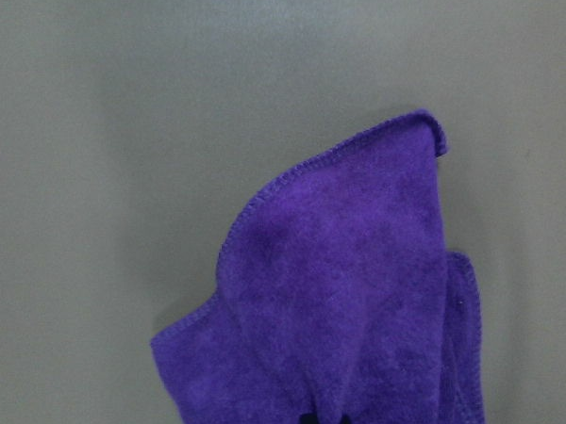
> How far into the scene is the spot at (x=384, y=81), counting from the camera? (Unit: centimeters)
Approximately 22.0 centimeters.
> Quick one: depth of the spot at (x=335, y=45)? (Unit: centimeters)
Approximately 21.9 centimeters.
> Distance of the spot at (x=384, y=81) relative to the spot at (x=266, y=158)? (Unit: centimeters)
Approximately 7.2 centimeters.
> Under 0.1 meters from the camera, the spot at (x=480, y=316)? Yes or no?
No.
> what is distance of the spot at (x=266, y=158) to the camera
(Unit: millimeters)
Approximately 221 millimeters.
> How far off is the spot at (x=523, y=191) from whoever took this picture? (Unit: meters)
Approximately 0.225 meters.
